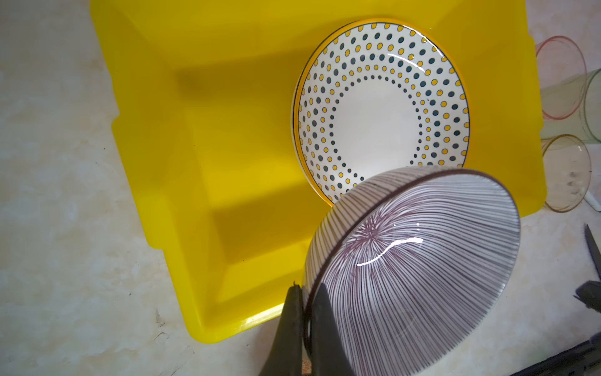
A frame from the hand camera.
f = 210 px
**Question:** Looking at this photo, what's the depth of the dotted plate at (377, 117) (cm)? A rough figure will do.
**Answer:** 25 cm

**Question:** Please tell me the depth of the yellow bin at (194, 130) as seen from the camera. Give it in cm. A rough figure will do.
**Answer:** 23 cm

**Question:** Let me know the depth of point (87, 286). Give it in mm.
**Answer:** 226 mm

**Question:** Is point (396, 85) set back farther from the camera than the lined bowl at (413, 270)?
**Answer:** yes

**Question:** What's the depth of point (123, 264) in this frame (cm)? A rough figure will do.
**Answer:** 23 cm

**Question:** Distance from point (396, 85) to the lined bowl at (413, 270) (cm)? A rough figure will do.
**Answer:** 20 cm

